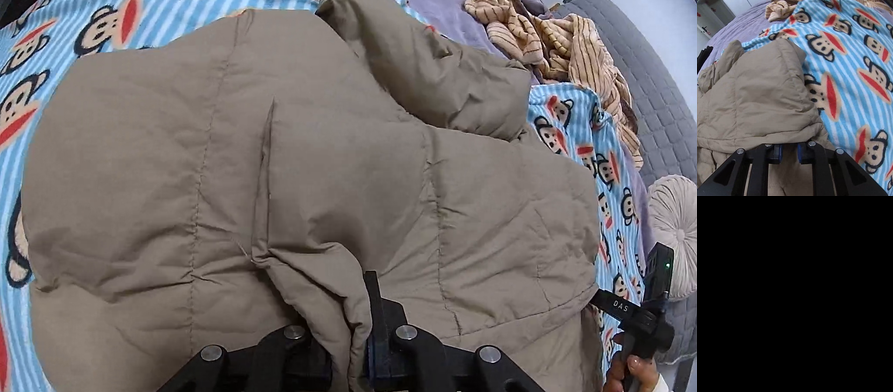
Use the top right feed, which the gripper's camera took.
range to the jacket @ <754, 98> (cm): 10.7
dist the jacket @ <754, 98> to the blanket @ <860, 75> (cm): 16.0
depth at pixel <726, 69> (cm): 18.7
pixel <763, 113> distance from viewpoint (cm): 9.8
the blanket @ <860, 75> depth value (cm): 11.9
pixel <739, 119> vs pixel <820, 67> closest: pixel <739, 119>
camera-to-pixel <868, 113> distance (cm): 10.3
